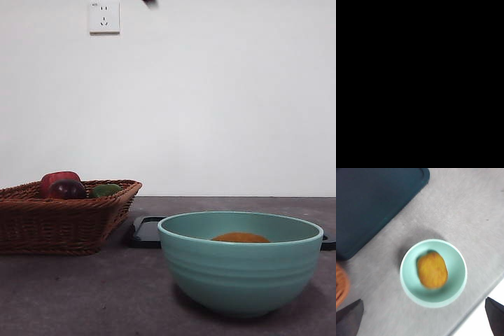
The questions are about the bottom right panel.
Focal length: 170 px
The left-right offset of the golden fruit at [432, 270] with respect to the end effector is 13 mm right.
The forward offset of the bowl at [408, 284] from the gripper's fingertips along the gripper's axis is 186 mm.
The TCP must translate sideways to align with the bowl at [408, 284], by 31 mm left.
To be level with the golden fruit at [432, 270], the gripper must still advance 192 mm.
